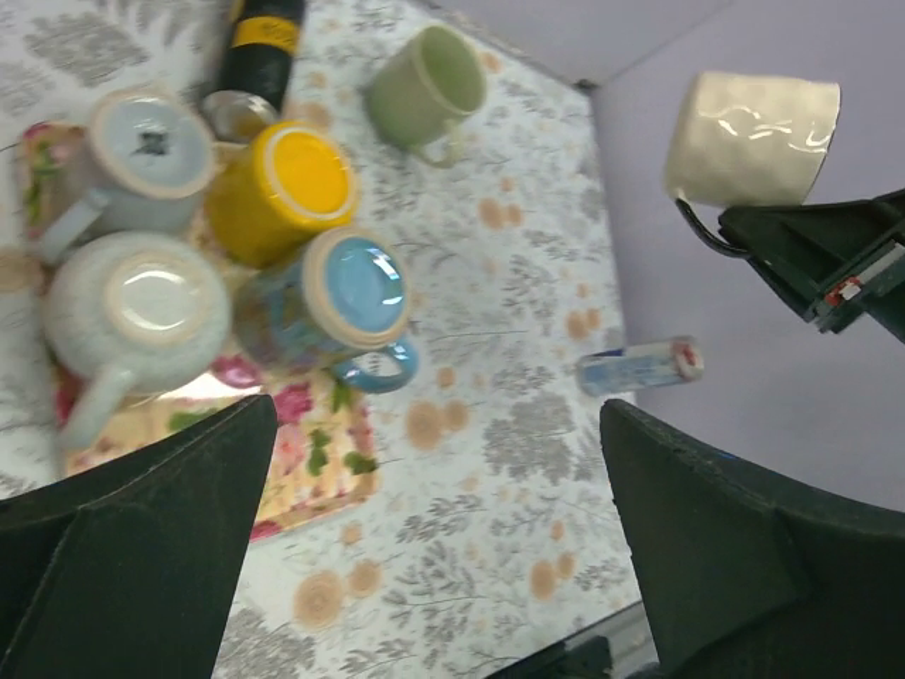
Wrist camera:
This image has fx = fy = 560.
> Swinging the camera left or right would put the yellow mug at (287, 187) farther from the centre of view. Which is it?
right
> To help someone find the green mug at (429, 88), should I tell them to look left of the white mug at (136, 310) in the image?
no
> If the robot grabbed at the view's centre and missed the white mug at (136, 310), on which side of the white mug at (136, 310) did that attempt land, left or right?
right
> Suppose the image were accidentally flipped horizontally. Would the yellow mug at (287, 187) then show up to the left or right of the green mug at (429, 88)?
right
